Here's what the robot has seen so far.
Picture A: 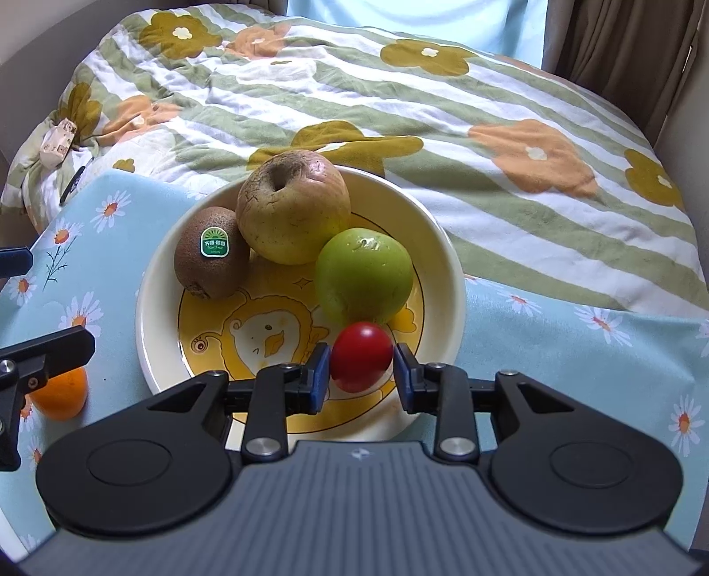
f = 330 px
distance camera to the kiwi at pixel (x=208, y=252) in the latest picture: 184 millimeters.
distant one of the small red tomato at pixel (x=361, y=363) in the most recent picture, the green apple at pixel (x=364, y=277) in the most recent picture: The green apple.
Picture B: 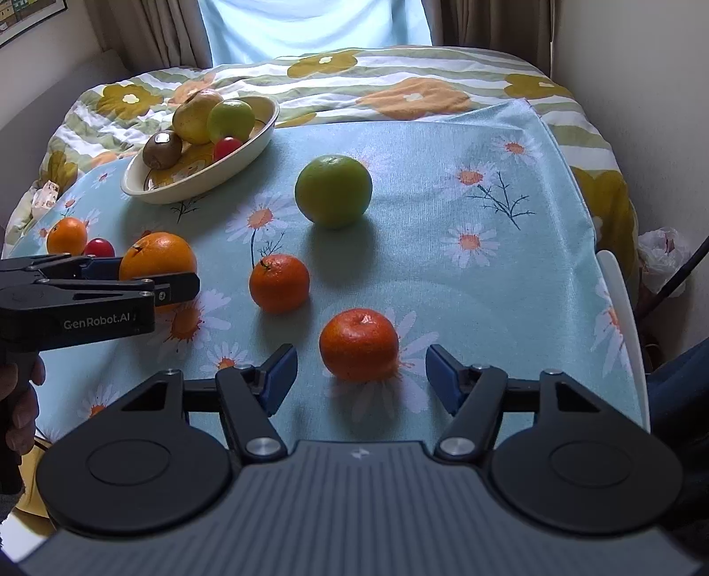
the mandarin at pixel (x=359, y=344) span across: 36 millimeters.
